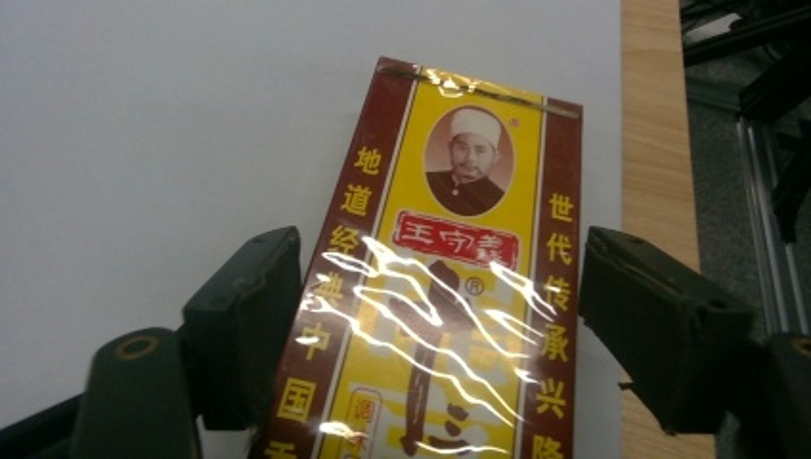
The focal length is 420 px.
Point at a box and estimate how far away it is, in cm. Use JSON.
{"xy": [427, 368], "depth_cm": 8.2}
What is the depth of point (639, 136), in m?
0.164
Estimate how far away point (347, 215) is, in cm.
9.4
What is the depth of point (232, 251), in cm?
11.2
